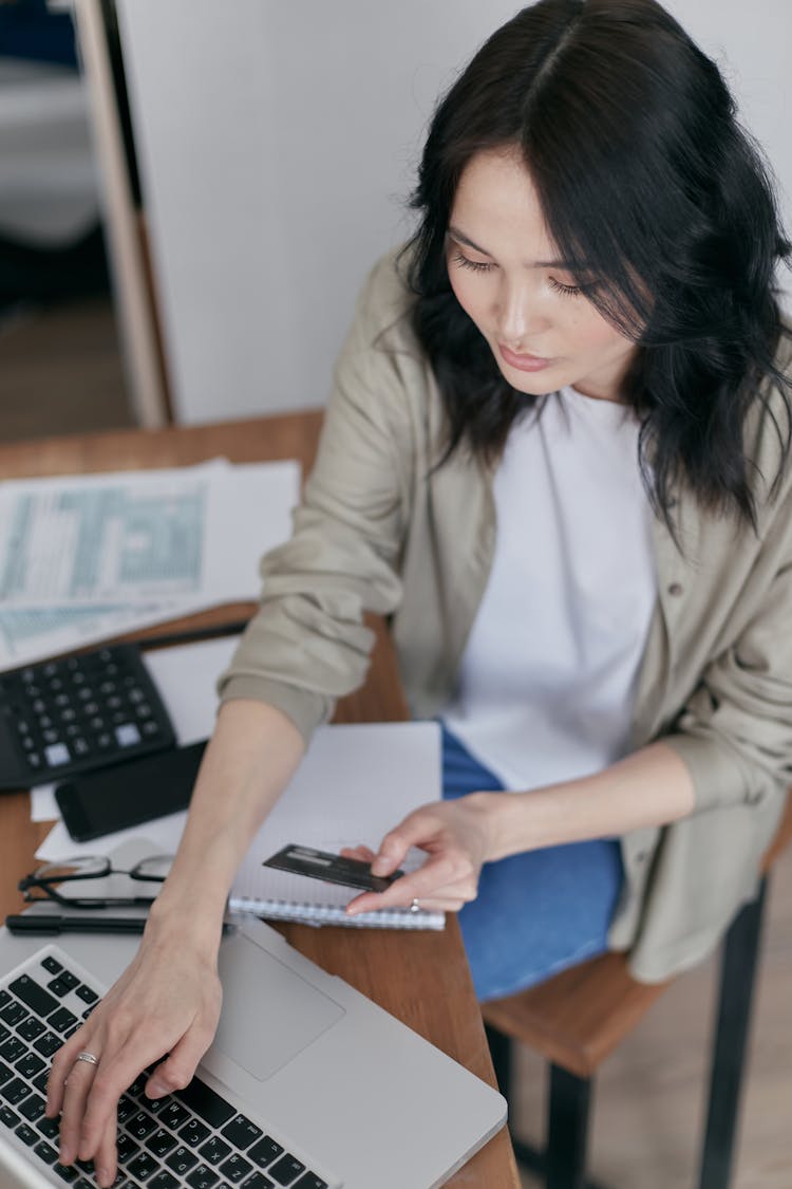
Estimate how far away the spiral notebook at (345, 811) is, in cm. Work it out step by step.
Opposite edges: (249, 915), (444, 916)
Physical size across the line of sight ≈ 14.0 cm
Size in pixels = √((444 − 249)² + (916 − 915)²) = 195 px
Focal length ≈ 1260 px
Depth = focal length × physical size / size in pixels = 1260 × 14.0 / 195 = 90.5 cm
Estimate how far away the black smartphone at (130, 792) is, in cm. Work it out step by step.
Opposite edges: (54, 797), (205, 749)
Physical size across the line of sight ≈ 11.6 cm
Size in pixels = √((205 − 54)² + (797 − 749)²) = 158 px
Depth = focal length × physical size / size in pixels = 1260 × 11.6 / 158 = 92.5 cm
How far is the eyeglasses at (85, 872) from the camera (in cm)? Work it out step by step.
Opposite edges: (19, 885), (165, 880)
Physical size across the line of sight ≈ 9.8 cm
Size in pixels = √((165 − 19)² + (885 − 880)²) = 146 px
Depth = focal length × physical size / size in pixels = 1260 × 9.8 / 146 = 84.6 cm
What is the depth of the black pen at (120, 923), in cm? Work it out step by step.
Opposite edges: (5, 923), (235, 926)
Physical size across the line of sight ≈ 14.5 cm
Size in pixels = √((235 − 5)² + (926 − 923)²) = 230 px
Depth = focal length × physical size / size in pixels = 1260 × 14.5 / 230 = 79.4 cm
